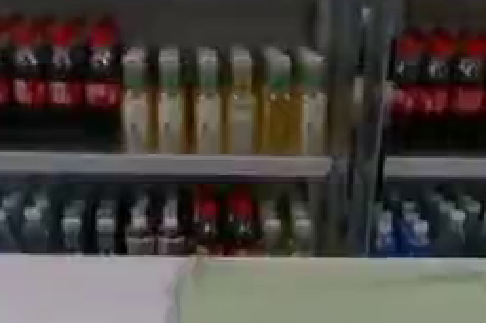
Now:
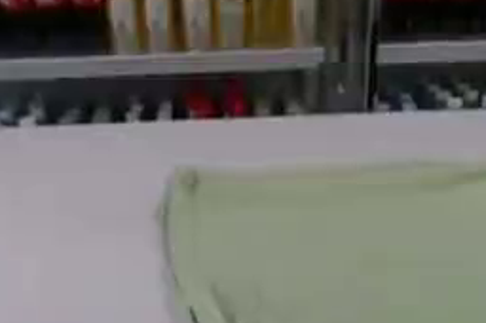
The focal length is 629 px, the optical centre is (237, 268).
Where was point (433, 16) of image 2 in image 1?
[439, 134]
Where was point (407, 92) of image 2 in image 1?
[410, 201]
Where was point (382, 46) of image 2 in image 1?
[389, 159]
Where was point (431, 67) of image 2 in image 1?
[436, 180]
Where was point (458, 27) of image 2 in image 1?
[462, 145]
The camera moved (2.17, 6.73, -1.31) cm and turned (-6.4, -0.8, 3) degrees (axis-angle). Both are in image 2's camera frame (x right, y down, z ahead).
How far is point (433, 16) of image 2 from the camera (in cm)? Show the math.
Same point in image 1: (439, 134)
Lens distortion: small
Corrected for the turn = (439, 134) rotated by (6.4, 0.8, -3) degrees = (446, 46)
Parallax in y = 46 - 16 = 30 px
Pixels from centre = 46 - 268 = -222 px
Depth = (focal length * move down - pixels from centre * move ahead) / parallax = (629 * 6.73 - (-222) * (-1.31)) / 30 = (4233.17 - 290.82) / 30 = 3942.35 / 30 = 131.4 cm
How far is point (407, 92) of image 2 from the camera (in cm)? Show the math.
Same point in image 1: (410, 201)
Lens distortion: small
Corrected for the turn = (410, 201) rotated by (6.4, 0.8, -3) degrees = (417, 119)
Parallax in y = 119 - 92 = 27 px
Pixels from centre = 119 - 268 = -149 px
Depth = (focal length * move down - pixels from centre * move ahead) / parallax = (629 * 6.73 - (-149) * (-1.31)) / 27 = (4233.17 - 195.19) / 27 = 4037.98 / 27 = 149.6 cm
